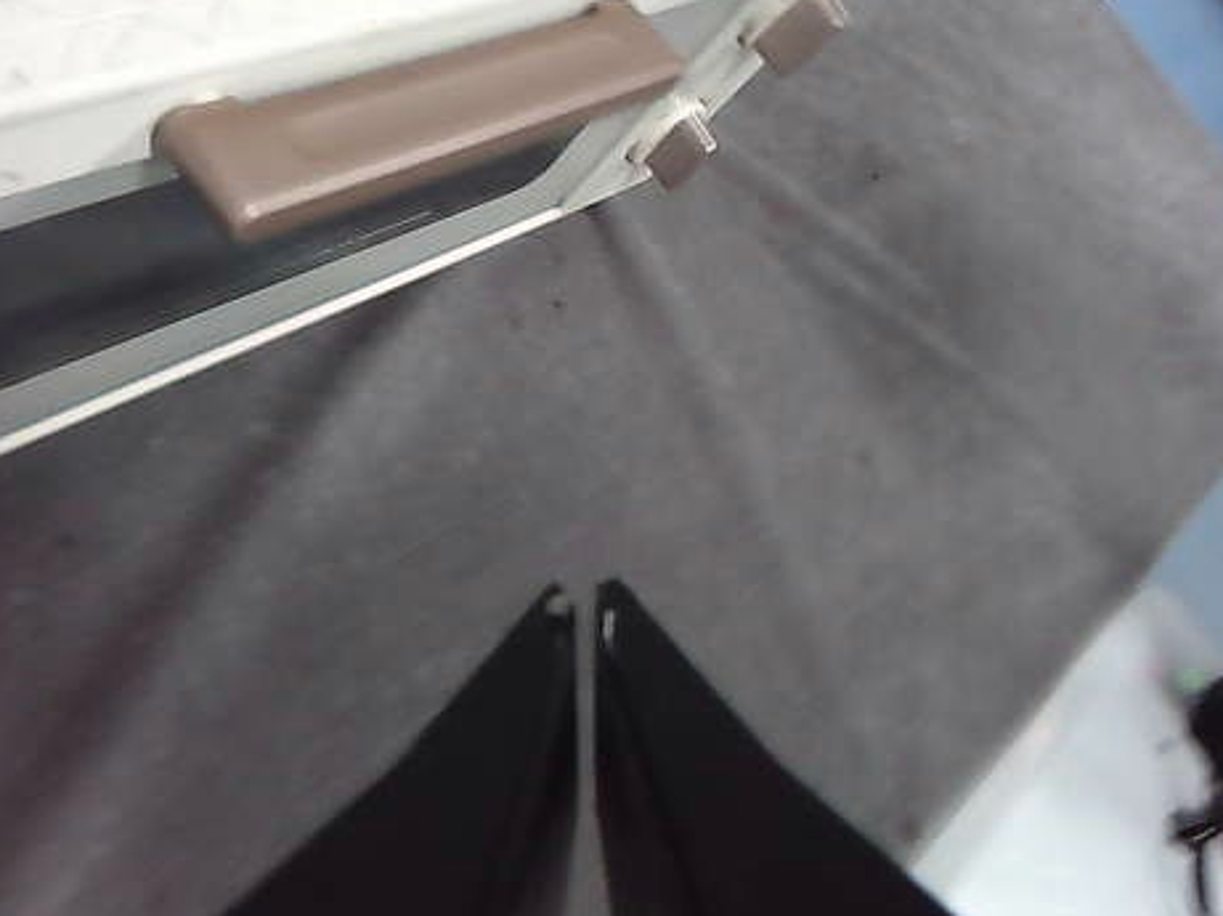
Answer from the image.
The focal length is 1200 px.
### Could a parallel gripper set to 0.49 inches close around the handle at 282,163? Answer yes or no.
no

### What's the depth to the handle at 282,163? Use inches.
9.1 inches

